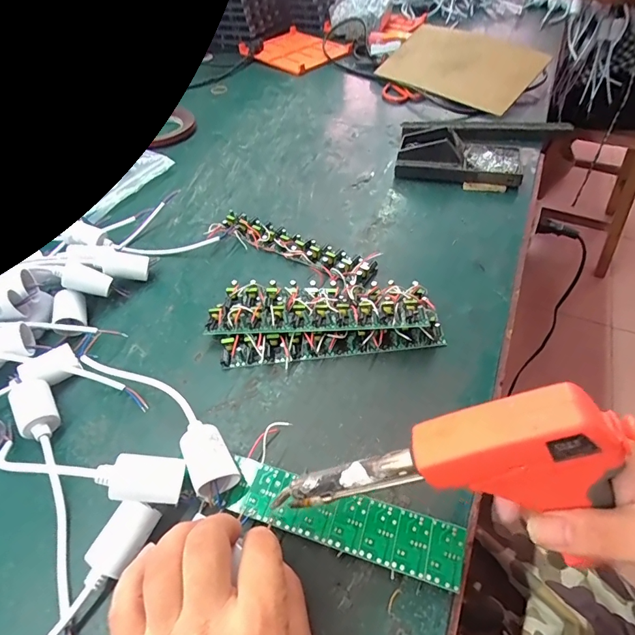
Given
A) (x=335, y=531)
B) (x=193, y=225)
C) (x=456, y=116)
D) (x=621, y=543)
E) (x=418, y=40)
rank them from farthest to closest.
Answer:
(x=418, y=40) > (x=456, y=116) > (x=193, y=225) > (x=335, y=531) > (x=621, y=543)

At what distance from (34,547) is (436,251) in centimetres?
44.2

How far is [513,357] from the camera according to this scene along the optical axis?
1.860 meters

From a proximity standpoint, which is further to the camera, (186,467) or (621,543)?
(186,467)

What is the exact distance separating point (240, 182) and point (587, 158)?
4.703 ft

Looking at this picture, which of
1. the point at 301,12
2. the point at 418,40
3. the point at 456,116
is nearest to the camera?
the point at 456,116

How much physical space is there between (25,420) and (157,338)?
0.405 ft

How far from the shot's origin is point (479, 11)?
110.9 centimetres

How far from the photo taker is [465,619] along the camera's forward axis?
361mm

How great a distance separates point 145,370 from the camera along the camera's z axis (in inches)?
14.86

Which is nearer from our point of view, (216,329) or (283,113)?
(216,329)

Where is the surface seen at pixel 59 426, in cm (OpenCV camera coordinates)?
(-21.3, 9.0, 33.8)

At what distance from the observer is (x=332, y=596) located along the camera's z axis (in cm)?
25.8

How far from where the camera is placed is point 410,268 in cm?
43.9

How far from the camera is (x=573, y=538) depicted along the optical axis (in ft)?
0.667

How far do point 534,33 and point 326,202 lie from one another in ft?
3.223

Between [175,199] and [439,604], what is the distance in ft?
1.732

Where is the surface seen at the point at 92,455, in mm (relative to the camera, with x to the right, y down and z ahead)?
(-179, 109, 325)

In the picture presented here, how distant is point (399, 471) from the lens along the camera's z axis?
21.6cm

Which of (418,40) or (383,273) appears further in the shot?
(418,40)

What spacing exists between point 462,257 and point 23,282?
0.442 meters

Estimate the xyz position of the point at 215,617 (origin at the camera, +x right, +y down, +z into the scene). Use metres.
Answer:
(-0.048, 0.142, 0.193)

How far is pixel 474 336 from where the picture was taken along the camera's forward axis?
38.0cm
